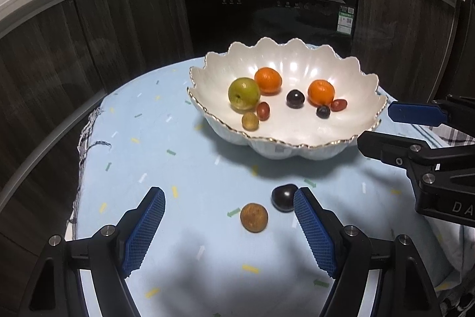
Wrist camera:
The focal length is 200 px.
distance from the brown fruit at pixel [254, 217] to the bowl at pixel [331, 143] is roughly 10 centimetres
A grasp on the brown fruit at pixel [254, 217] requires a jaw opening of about 3 centimetres.
